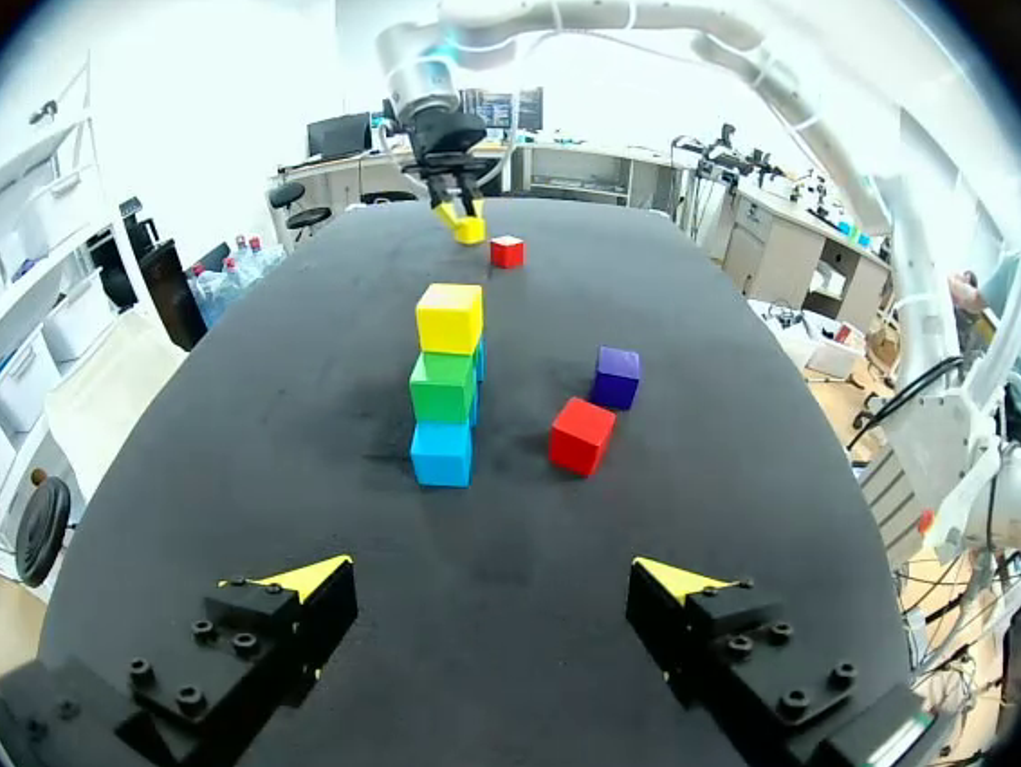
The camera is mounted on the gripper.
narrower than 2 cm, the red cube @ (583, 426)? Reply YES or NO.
NO.
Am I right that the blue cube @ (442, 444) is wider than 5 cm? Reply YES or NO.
NO.
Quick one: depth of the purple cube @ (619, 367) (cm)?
25.0 cm.
